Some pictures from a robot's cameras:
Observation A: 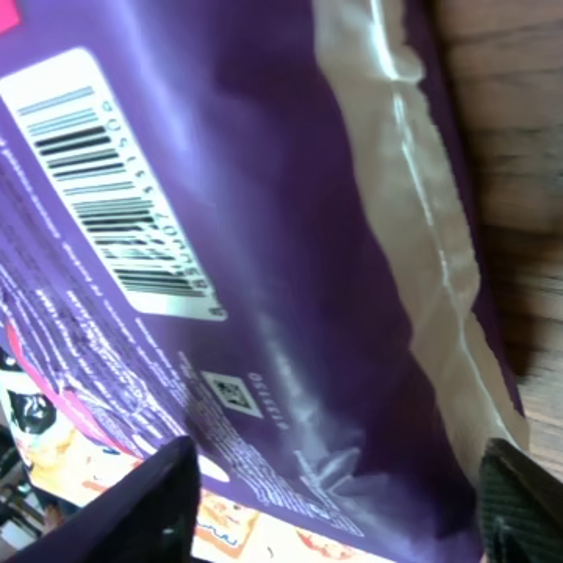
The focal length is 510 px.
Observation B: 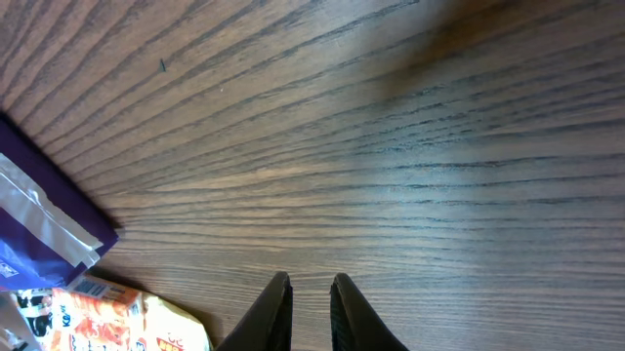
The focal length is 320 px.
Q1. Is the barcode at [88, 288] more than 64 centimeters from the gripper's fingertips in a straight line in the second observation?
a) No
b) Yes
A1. a

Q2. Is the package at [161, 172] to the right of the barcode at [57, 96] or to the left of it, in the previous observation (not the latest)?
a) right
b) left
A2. a

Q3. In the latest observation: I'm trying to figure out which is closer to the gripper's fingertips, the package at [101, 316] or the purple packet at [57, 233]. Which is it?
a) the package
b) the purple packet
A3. b

